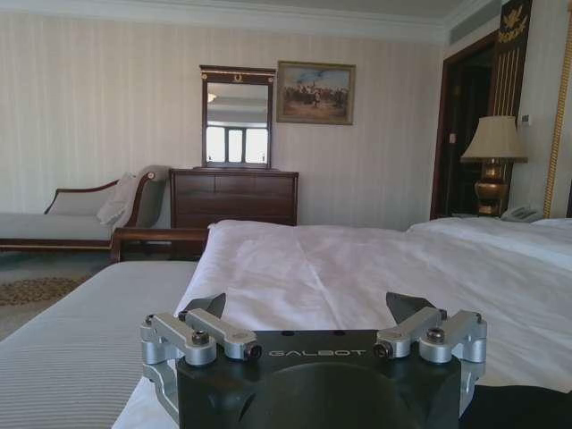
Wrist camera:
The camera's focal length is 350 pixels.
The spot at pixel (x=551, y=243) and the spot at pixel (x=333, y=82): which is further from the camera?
The spot at pixel (x=333, y=82) is further.
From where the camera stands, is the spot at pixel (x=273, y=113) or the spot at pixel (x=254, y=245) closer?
Should be the spot at pixel (x=254, y=245).
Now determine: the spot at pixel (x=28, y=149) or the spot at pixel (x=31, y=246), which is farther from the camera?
The spot at pixel (x=28, y=149) is farther.
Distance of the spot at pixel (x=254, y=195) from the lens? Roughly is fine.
Close to 11 ft.
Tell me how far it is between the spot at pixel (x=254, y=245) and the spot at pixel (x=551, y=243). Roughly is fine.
I get 3 ft.
